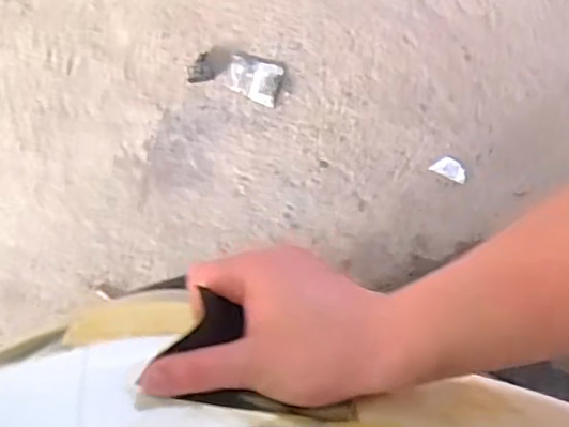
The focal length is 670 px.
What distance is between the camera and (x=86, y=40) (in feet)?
4.893

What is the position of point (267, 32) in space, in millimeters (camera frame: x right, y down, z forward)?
(-31, -376, 1431)

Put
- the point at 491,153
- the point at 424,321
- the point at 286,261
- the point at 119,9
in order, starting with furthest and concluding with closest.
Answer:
the point at 119,9, the point at 491,153, the point at 286,261, the point at 424,321

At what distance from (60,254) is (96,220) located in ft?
0.302

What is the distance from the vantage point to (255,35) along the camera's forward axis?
1.435 metres

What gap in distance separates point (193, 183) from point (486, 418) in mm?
1050

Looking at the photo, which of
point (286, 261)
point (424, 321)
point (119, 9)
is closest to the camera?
point (424, 321)

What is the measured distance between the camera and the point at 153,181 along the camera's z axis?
138.2 cm

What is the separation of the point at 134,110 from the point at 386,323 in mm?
1173

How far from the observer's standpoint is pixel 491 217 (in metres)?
1.270

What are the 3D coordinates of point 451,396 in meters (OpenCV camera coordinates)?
(0.099, 0.108, 0.388)

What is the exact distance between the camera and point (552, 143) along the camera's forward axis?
1.291 meters

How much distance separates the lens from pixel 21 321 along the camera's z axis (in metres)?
1.350

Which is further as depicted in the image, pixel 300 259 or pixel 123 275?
pixel 123 275

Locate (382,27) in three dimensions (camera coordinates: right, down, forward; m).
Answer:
(0.206, -0.390, 1.405)

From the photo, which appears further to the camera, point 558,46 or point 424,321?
point 558,46

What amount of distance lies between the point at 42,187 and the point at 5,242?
4.89 inches

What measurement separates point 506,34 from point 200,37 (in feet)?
2.077

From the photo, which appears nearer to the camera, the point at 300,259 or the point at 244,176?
the point at 300,259

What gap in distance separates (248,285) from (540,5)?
48.75 inches

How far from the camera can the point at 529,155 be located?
1.295 m

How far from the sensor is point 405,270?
1.252 metres

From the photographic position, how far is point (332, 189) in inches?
52.38
